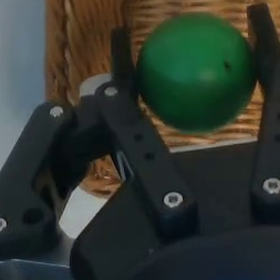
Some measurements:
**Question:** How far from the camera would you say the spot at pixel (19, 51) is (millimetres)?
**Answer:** 364 millimetres

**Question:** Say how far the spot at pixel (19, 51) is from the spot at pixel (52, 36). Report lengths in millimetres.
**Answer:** 87 millimetres

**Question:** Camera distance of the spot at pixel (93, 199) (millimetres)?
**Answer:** 448 millimetres

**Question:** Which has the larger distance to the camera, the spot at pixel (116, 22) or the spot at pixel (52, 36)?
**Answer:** the spot at pixel (116, 22)

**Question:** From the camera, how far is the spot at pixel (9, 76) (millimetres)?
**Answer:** 376 millimetres

